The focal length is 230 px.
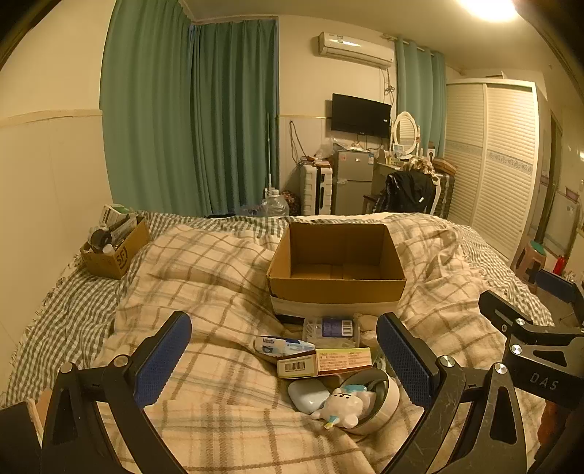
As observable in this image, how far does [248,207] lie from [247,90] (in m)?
1.30

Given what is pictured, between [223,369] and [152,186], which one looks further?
[152,186]

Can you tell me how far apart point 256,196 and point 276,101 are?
1105 mm

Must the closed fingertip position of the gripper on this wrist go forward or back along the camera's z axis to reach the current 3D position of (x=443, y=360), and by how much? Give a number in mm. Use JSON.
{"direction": "back", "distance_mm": 70}

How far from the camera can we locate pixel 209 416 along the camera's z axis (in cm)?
15.6

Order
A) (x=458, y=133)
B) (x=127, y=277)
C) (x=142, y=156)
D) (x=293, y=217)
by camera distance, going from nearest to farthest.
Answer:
(x=127, y=277) < (x=293, y=217) < (x=142, y=156) < (x=458, y=133)

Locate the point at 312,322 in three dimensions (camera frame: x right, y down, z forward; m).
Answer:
(0.045, 0.111, 0.332)

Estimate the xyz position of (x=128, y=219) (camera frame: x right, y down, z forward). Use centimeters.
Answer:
(-45.5, -8.9, 54.4)

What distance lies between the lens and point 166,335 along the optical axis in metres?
0.08

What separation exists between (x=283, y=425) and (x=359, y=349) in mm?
135

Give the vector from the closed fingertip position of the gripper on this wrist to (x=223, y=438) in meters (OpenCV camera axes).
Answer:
(-0.052, 0.131, 0.009)

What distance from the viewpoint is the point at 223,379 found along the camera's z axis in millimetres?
209

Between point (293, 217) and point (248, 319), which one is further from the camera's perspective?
point (293, 217)

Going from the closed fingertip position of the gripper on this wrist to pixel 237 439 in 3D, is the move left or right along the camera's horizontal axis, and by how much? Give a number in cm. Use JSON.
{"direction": "left", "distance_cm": 4.0}

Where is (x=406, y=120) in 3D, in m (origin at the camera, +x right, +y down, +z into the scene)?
(1.467, -1.537, 2.047)

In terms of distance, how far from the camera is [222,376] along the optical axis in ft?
0.70

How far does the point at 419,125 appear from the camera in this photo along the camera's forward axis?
208.3 cm

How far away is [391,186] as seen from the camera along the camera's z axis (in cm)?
145.9

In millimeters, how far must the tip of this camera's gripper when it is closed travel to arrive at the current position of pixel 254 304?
257

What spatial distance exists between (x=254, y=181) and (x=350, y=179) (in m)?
1.04

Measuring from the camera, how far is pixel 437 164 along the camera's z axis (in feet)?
7.04

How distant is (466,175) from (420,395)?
3012 mm

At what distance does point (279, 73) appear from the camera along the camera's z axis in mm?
1845

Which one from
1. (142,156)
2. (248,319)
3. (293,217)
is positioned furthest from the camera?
(142,156)

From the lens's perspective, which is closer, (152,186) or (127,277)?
(127,277)

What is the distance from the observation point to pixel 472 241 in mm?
563

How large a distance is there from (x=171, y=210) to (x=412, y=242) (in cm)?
164.7
